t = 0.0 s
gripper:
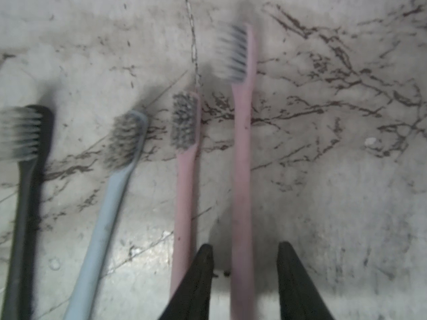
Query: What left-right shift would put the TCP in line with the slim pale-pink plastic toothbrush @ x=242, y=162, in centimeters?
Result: Left by 0.2 centimetres.
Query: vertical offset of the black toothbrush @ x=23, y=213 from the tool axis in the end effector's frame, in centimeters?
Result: Up by 1.5 centimetres.
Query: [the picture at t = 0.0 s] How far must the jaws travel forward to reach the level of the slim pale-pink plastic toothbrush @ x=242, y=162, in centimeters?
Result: 1.3 centimetres.
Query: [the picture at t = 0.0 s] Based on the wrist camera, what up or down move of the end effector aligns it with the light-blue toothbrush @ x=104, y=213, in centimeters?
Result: Up by 1.4 centimetres.
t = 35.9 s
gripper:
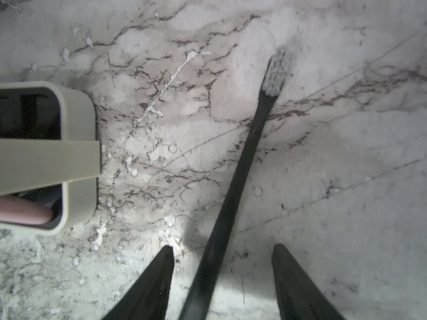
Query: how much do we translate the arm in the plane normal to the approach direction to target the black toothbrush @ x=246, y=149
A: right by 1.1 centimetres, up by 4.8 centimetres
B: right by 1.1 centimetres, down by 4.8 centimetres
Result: A
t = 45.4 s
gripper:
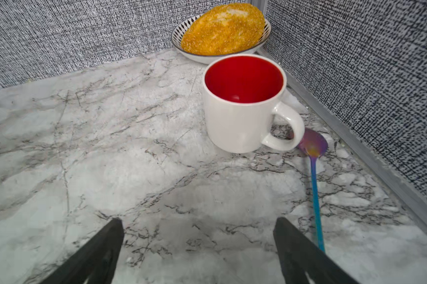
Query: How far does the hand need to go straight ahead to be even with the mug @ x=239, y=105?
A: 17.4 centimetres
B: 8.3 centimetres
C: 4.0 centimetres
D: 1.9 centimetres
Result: B
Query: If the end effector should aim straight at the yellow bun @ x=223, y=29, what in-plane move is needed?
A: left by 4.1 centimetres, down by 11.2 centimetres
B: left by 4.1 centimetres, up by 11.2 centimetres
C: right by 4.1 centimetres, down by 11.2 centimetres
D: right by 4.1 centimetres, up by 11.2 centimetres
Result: D
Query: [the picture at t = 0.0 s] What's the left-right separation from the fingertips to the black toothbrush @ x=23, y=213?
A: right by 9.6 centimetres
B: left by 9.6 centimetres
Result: B
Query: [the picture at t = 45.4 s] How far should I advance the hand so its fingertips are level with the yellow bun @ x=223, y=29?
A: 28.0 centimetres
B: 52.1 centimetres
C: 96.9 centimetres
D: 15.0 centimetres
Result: A
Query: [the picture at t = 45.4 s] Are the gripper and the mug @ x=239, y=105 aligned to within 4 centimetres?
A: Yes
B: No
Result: B
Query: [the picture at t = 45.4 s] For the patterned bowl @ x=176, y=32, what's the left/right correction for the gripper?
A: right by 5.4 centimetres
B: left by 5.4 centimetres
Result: B
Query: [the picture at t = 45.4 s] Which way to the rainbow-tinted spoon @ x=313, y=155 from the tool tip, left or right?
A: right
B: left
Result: A
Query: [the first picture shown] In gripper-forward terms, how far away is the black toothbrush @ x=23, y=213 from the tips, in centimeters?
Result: 0.8 centimetres.
